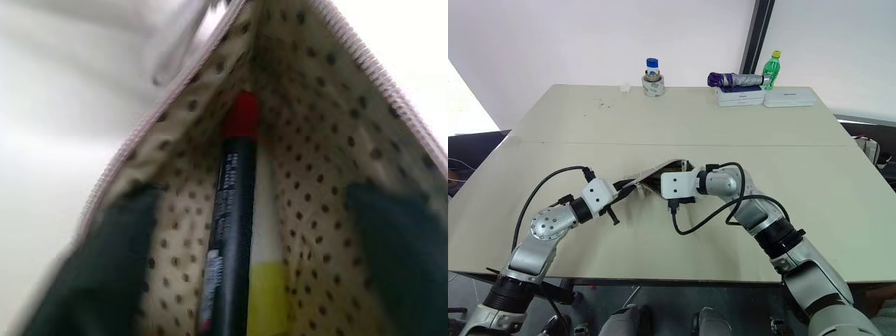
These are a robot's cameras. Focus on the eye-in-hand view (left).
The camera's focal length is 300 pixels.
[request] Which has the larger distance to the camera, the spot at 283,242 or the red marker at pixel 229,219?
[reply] The spot at 283,242
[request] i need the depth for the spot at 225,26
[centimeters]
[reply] 9.4 cm
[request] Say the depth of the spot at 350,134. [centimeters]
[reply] 9.6 cm
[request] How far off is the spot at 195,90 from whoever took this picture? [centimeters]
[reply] 9.3 cm
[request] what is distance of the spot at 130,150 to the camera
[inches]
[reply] 3.3 in
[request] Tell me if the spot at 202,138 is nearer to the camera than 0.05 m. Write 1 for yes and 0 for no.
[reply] 0
